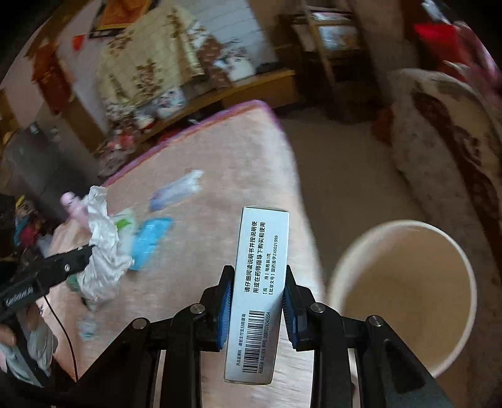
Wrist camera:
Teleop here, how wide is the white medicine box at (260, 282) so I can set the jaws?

Approx. 0.026 m.

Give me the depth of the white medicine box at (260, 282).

Approx. 0.097 m.

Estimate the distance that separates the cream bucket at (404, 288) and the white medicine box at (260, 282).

Approx. 0.457 m.

